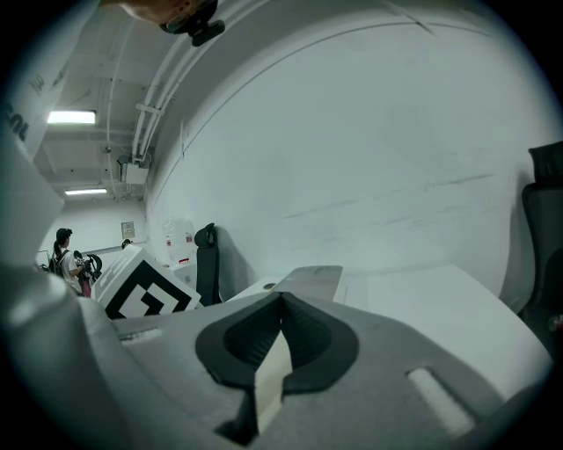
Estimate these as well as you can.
Query: Check whether the point at column 255, row 255 lies at a greater depth than the point at column 402, row 241.
Result: yep
Query: What's the range from the camera to the point at column 179, row 254?
Result: About 110.4 cm from the camera.
Query: How far off is the point at column 201, row 225 from whoever took this picture?
Result: Depth: 111.8 cm.
